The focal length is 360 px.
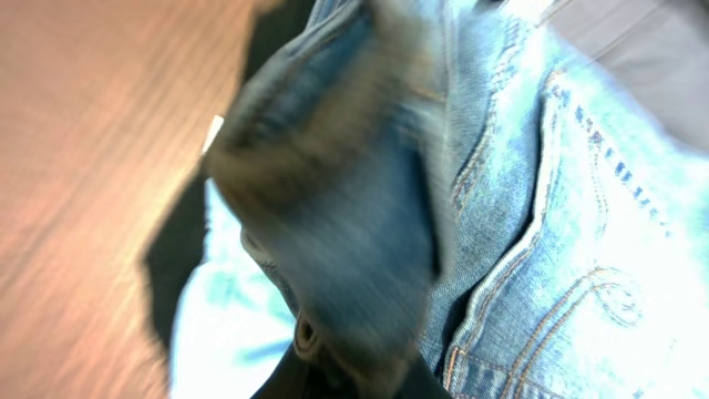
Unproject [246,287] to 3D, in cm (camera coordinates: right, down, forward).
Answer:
(-6.0, 5.1, 20.4)

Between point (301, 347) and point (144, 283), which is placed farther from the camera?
point (144, 283)

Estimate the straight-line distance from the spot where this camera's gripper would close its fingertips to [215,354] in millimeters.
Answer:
139

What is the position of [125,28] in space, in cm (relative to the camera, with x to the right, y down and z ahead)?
(-12.9, -9.7, 20.4)

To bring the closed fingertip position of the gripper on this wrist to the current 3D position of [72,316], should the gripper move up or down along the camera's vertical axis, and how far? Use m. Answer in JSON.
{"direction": "down", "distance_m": 0.032}

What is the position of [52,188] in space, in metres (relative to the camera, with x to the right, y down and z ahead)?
(-0.168, -0.005, 0.200)

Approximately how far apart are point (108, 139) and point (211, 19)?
0.091 m

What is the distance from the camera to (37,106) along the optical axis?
0.198 m

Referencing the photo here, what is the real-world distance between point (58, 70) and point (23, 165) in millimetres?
56

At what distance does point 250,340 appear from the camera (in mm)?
200

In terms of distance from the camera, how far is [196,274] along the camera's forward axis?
207 mm

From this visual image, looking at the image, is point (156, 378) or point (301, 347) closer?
point (301, 347)

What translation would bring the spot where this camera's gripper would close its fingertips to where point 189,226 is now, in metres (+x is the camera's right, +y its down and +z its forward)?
(-0.094, -0.018, 0.115)

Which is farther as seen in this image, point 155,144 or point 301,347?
point 155,144

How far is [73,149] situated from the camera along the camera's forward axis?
201 millimetres

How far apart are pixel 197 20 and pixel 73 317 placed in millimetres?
185

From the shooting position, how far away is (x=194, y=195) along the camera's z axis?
210 mm

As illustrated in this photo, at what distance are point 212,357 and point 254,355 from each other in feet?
0.077

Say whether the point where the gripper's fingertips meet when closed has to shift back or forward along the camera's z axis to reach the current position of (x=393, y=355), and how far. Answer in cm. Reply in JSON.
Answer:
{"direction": "back", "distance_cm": 2.7}

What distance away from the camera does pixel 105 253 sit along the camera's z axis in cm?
20.4

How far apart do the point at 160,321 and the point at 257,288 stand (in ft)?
0.201

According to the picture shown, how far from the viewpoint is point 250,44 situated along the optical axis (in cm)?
21.4

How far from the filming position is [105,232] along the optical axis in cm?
20.3

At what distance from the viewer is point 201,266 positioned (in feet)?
0.683
